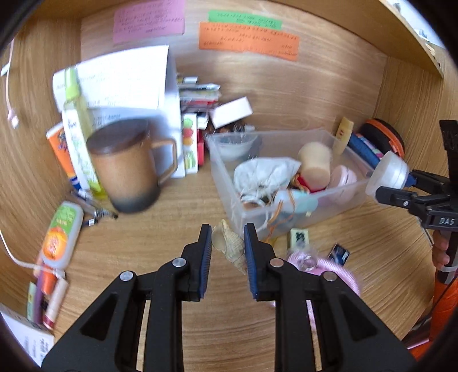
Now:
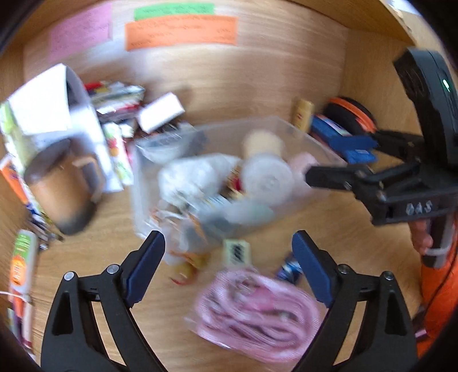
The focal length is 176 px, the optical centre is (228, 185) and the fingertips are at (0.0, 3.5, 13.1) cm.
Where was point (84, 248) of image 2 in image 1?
[143, 227]
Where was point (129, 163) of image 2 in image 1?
[197, 154]
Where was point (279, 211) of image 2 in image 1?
[327, 211]
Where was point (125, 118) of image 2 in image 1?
[200, 111]
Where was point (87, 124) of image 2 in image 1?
[168, 110]
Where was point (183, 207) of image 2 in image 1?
[263, 197]
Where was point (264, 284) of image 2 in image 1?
[325, 266]
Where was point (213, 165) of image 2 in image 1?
[287, 166]
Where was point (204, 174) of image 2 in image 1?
[280, 172]
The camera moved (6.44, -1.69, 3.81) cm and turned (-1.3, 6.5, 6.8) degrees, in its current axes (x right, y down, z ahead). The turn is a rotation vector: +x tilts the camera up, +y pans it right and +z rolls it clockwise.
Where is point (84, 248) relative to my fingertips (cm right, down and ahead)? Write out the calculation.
Match in image 1: (143, 227)
Lens distortion: too large to triangulate
Estimated depth ≈ 16.4 cm
Right of the camera ≈ -19.3 cm
Down from the camera ≈ 8.4 cm
From the fingertips = (right, down, depth) − fingertips = (-19.3, 8.4, 16.4) − (0.0, 3.5, 13.1) = (-19.3, 4.9, 3.3) cm
Is that point where the fingertips would close? no
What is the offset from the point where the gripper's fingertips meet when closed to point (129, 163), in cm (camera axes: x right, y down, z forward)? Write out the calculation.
Match in image 1: (197, 154)
Lens distortion: too large to triangulate
Estimated depth ≈ 24.2 cm
Right of the camera ≈ -15.4 cm
Down from the camera ≈ -3.4 cm
From the fingertips = (right, down, depth) − fingertips = (-15.4, -3.4, 24.2) − (0.0, 3.5, 13.1) = (-15.4, -6.9, 11.1) cm
Is that point where the fingertips would close? no
